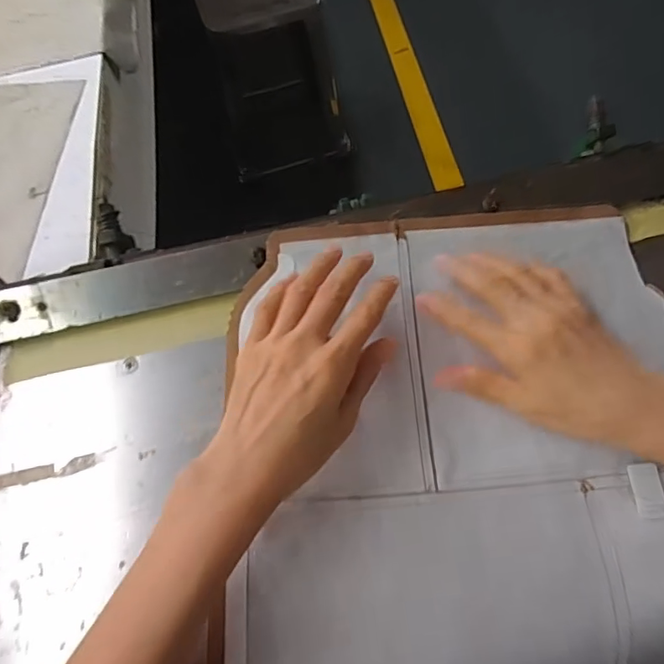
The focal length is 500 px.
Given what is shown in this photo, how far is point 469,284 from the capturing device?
1.103ft

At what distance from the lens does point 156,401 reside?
1.170ft

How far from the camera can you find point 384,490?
309 millimetres

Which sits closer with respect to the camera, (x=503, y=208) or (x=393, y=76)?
(x=503, y=208)

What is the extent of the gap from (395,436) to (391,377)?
42 millimetres

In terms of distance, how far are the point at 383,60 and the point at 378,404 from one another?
1.869m

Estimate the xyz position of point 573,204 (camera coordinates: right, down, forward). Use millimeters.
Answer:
(191, -101, 389)

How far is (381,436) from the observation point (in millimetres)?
328

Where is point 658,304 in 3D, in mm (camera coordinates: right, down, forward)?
(238, -20, 352)

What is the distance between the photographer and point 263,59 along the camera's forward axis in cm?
149.4

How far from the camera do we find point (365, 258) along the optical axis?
0.326m

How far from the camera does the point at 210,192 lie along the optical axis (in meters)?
1.586

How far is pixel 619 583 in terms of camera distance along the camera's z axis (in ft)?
0.899

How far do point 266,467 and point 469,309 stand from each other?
166 mm

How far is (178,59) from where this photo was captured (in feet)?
4.722

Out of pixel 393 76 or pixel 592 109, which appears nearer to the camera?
pixel 592 109

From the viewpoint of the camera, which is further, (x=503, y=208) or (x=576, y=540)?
(x=503, y=208)

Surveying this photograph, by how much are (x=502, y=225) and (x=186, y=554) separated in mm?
311

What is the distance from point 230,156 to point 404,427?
1433 millimetres

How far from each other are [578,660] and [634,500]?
0.098 metres

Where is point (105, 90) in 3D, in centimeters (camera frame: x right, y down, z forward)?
(-30.9, -32.9, 71.6)

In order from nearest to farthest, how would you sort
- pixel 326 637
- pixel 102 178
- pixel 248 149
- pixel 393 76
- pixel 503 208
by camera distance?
pixel 326 637 < pixel 503 208 < pixel 102 178 < pixel 248 149 < pixel 393 76

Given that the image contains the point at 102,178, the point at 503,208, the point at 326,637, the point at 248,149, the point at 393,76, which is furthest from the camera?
the point at 393,76
